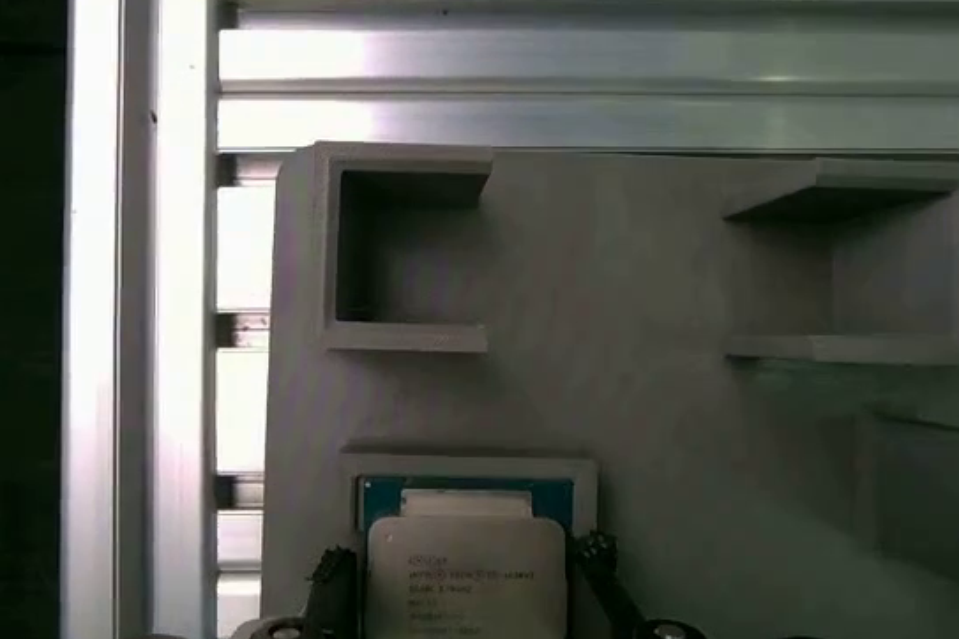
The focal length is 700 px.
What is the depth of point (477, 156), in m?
0.130
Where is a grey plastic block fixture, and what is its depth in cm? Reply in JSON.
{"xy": [885, 233], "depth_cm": 14.9}
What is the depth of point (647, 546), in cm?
16.6
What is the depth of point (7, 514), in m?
0.981
